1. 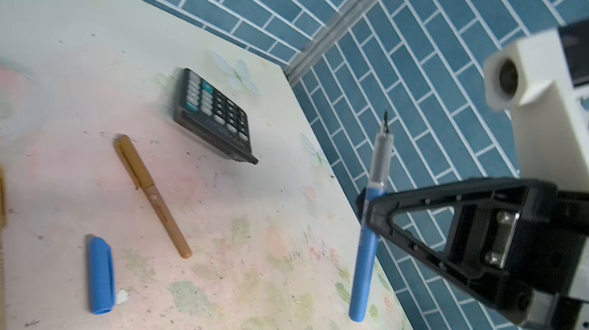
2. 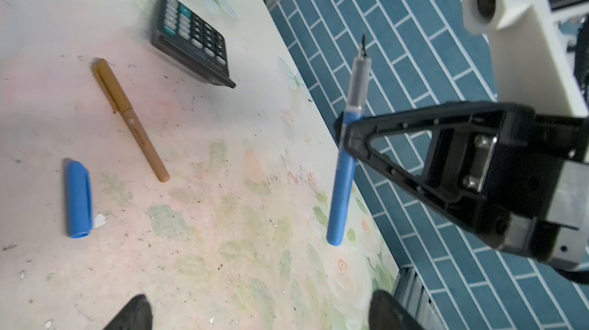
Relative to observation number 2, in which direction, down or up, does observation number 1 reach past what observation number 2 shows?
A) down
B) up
B) up
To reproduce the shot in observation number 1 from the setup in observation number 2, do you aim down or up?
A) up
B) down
A) up
